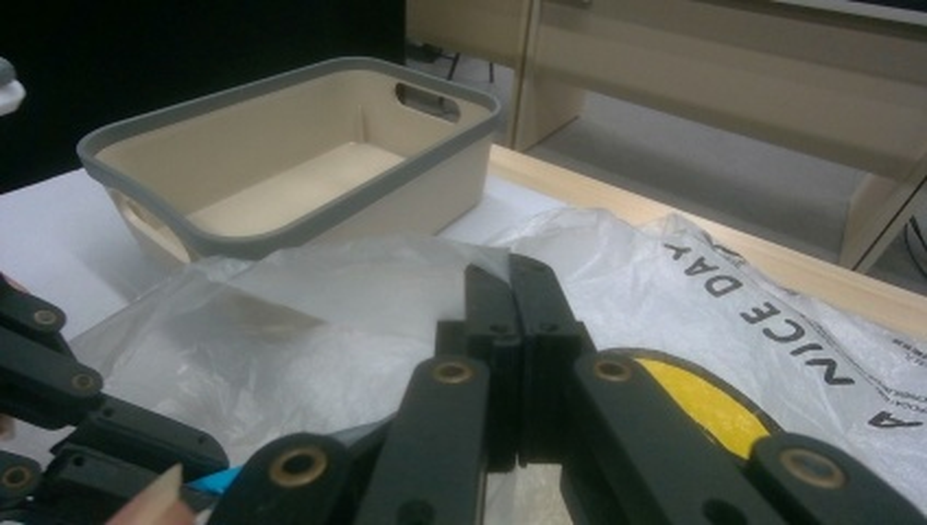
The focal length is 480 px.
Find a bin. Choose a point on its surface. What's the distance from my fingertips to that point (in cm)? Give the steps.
Where the fingertips would meet: pixel (500, 290), depth ≈ 11.2 cm
Bin: pixel (272, 165), depth ≈ 45.2 cm
Forward = object depth − fingertip depth = 45.2 − 11.2 = 34.0 cm
Right of the fingertips ≈ -19.1 cm
Down from the fingertips ≈ -10.0 cm
Total distance = √(forward² + right² + down²) = √(34.0² + (-19.1)² + (-10.0)²) = 40.3 cm
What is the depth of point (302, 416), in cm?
25.4
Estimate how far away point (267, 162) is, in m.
0.447
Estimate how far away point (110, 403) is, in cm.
14.7
